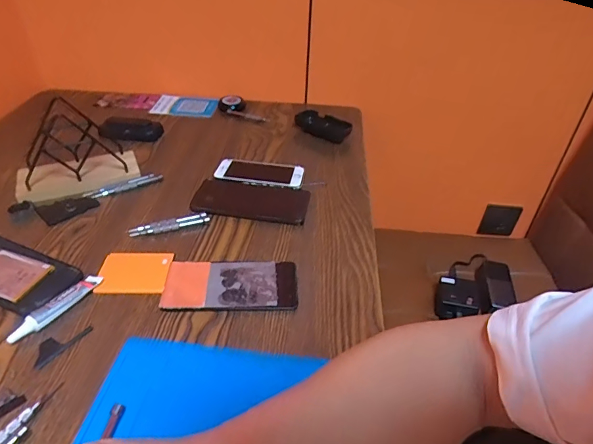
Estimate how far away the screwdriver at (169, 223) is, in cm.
57.7
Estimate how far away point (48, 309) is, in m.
0.451
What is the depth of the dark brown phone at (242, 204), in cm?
63.0
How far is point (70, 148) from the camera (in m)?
0.595
